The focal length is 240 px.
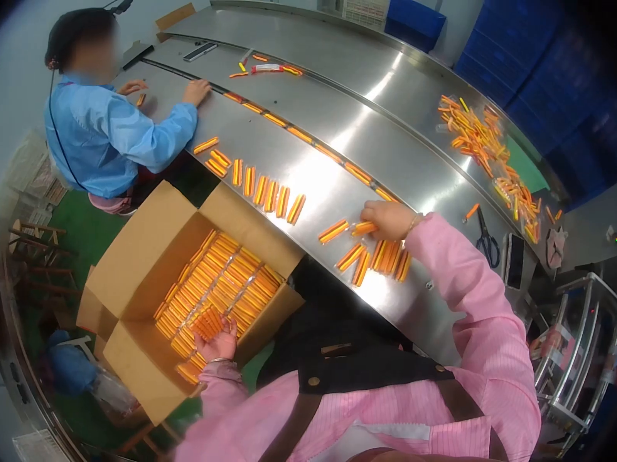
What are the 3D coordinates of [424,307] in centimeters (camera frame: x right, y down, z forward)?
(28.9, 18.3, 51.1)

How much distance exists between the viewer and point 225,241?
744mm

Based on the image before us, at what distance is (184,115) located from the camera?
581mm

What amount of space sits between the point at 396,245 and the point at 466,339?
275 mm

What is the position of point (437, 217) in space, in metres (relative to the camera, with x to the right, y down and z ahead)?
(0.234, -0.027, 0.384)

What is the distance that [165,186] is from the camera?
0.585m

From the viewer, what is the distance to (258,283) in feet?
2.281

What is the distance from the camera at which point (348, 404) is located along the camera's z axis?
9.03 inches

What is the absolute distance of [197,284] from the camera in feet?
2.307

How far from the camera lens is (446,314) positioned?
1.638 ft

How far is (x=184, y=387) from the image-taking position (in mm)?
478

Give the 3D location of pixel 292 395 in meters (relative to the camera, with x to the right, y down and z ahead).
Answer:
(-0.017, 0.204, 0.243)

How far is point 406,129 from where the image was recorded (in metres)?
0.637
